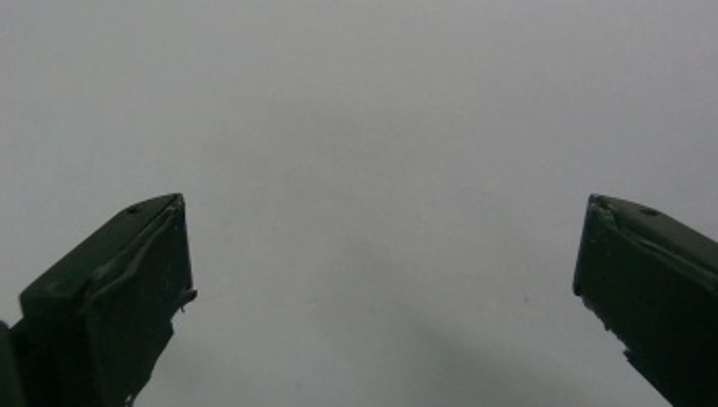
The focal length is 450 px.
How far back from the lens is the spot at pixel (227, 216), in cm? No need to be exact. Approximately 15 cm
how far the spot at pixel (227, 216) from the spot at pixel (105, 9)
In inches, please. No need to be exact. Approximately 6 in
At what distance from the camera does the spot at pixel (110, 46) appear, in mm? Approximately 200 mm
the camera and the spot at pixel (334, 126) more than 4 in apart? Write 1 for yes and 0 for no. 1
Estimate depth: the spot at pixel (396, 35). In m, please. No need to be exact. Approximately 0.21 m
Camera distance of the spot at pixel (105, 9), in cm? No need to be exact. Approximately 21 cm
